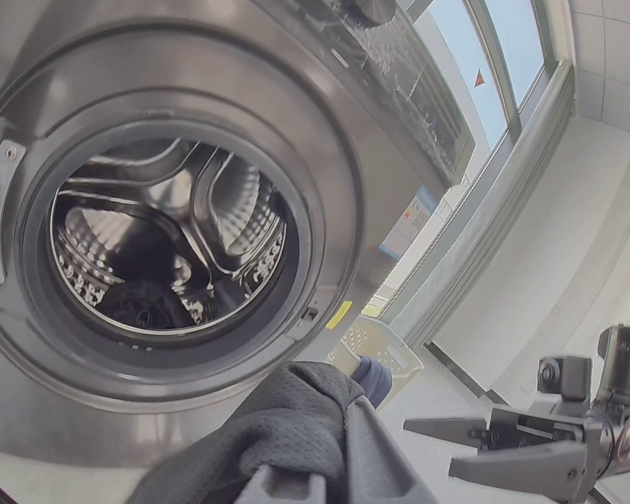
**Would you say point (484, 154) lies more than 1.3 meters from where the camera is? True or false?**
True.

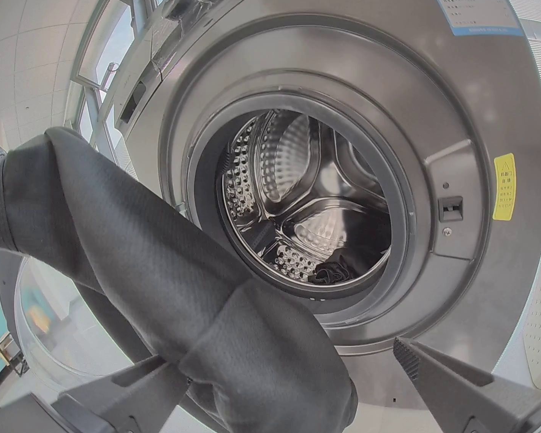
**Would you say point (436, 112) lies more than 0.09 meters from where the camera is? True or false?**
True.

